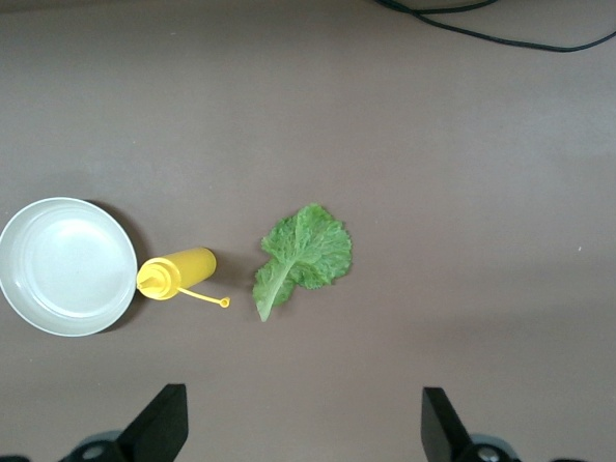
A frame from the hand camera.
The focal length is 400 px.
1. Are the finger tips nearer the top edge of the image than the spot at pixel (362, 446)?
Yes.
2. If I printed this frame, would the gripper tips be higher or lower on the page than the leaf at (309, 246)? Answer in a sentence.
The gripper tips are lower in the frame.
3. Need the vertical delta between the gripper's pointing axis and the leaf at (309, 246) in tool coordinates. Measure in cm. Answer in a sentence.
From the hand camera's perspective, the leaf at (309, 246) is offset from the gripper centerline by 2.0cm up.
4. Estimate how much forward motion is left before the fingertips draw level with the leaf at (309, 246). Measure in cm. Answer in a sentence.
In the gripper's forward direction, the gap from the tips to the leaf at (309, 246) measures 39.9cm.
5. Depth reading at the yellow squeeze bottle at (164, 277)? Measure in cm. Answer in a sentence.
The yellow squeeze bottle at (164, 277) is at a depth of 43.1cm.
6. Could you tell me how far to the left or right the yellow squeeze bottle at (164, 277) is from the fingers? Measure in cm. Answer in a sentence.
In the left-right direction, the yellow squeeze bottle at (164, 277) is displaced from the claw by 17.0cm left.
